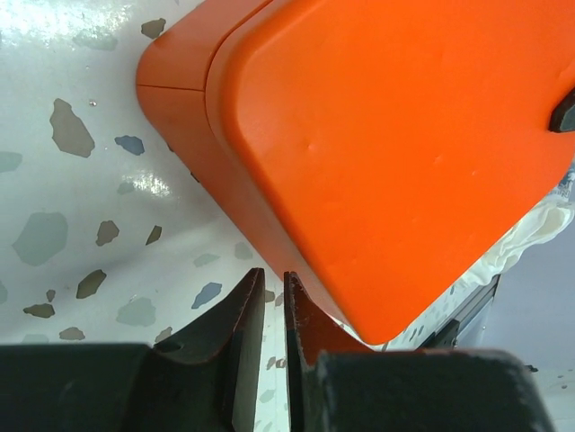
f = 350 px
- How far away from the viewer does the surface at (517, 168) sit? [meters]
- 0.197m
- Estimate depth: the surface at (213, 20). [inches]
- 4.6in
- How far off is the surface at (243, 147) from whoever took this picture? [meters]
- 0.106m
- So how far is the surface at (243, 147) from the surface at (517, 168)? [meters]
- 0.170m
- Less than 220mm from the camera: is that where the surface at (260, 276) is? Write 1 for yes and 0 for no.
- 1
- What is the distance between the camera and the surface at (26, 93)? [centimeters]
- 11.3cm
